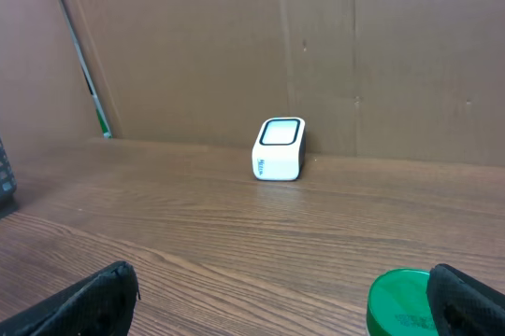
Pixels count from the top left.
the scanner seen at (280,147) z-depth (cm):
56.4
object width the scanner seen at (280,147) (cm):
9.7
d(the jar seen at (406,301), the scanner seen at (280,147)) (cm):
39.1
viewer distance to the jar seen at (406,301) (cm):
20.6
